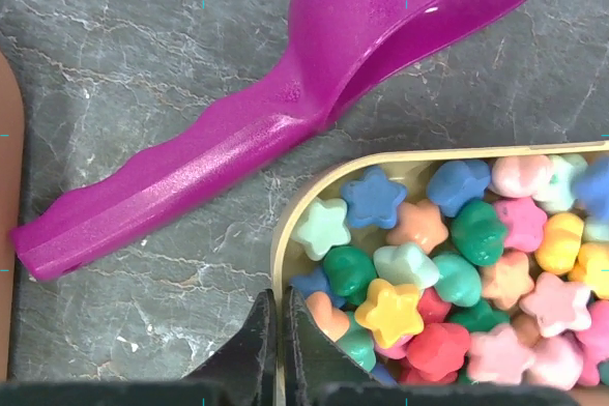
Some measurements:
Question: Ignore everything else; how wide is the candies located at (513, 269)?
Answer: 0.8 inches.

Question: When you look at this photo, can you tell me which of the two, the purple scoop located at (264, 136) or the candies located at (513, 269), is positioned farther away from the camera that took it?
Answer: The candies.

